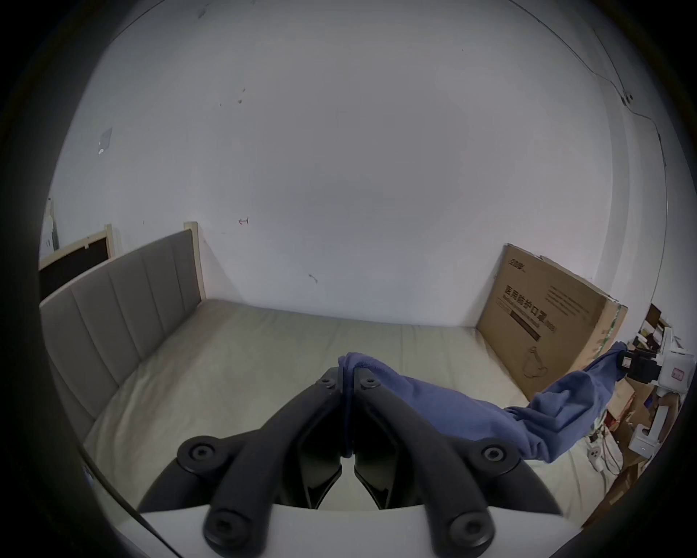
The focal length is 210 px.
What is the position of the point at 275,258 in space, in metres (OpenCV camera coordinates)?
(-0.325, -0.093, 0.873)

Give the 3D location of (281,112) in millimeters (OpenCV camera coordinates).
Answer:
(-271, -675, 625)

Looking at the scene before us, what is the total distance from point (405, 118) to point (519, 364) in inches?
45.06

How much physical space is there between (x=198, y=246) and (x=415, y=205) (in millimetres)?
1021

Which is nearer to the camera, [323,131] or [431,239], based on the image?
[323,131]

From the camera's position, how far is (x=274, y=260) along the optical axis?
0.876 meters

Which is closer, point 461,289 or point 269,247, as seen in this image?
point 269,247

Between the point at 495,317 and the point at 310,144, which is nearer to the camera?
the point at 310,144

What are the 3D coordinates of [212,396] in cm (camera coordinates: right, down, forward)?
(-39.8, 33.9, 45.0)

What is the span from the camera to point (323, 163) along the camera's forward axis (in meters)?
0.723

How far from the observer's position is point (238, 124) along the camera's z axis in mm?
627

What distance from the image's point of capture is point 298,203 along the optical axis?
782 millimetres

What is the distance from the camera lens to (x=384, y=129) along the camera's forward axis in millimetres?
665

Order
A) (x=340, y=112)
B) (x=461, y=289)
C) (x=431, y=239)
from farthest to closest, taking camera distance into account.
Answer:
(x=461, y=289)
(x=431, y=239)
(x=340, y=112)

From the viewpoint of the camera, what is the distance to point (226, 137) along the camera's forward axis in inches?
25.42

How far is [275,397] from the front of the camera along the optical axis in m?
0.509

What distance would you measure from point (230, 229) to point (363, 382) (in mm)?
945

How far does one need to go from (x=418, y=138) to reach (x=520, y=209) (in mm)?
638

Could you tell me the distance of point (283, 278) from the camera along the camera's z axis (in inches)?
35.78

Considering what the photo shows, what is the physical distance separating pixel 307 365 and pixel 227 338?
0.339 metres

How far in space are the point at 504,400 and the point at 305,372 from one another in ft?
2.445

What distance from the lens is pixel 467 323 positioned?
1.034 meters

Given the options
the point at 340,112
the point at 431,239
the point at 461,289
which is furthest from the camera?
the point at 461,289
